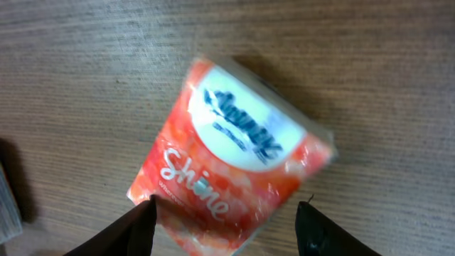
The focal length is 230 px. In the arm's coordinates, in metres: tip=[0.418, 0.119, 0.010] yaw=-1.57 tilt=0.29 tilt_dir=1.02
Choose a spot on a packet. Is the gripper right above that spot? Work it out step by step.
Packet: at (239, 148)
Spot straight below the gripper: (224, 212)
Gap right in the picture ≈ 0.007 m
Gap up in the picture ≈ 0.031 m
Picture right, in the arm's axes = (cos(yaw), sin(yaw)) = (cos(-1.57), sin(-1.57)) = (0.001, -1.000)
Picture up, in the arm's axes = (-sin(yaw), cos(yaw)) = (1.000, 0.001)
Move = gap right * picture right + gap up * picture up = 0.007 * (0.001, -1.000) + 0.031 * (1.000, 0.001) = (0.031, -0.007) m
New position = tip + move = (0.418, 0.119) + (0.031, -0.007) = (0.449, 0.112) m
Distance to move = sqrt(0.031^2 + (-0.007)^2) = 0.032 m
Lined up (within 0.02 m)? 0.032 >= 0.02, so no
